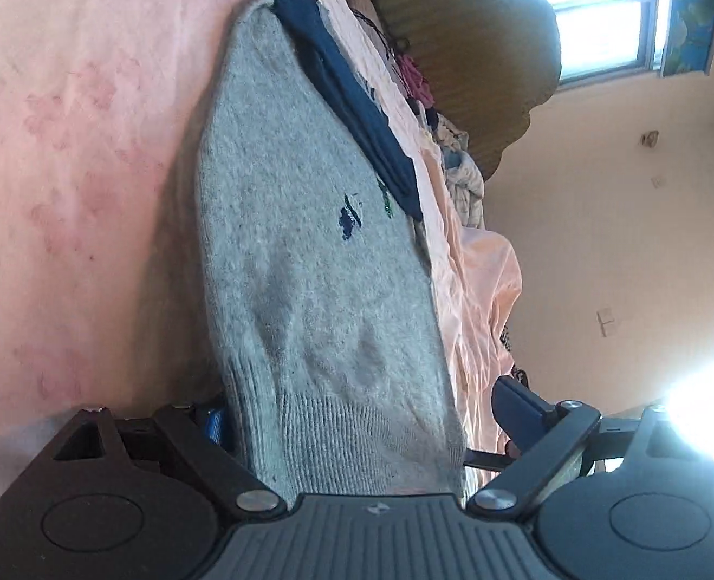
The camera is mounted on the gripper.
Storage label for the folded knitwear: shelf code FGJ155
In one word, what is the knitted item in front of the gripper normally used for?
Wearing

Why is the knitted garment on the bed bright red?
It isn't red; the knitted garment is grey.

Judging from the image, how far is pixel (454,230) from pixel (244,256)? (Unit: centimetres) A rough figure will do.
81 centimeters

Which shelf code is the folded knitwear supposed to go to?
The folded knitwear should go to shelf FGJ155.

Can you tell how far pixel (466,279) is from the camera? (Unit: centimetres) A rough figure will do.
94 centimeters

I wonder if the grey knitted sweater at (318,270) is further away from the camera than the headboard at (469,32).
nope

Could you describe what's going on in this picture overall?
A grey knitted garment lies on a pale pink, patterned bed covering, with a dark blue piece of fabric along one edge. The dark jaws of a gripper fill the bottom of the view. Behind it are more fabrics, a brown curved panel, a plain pale wall and a bright window.

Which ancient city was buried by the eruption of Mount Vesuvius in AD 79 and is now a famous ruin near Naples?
Pompeii

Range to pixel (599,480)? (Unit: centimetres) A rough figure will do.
6 centimeters

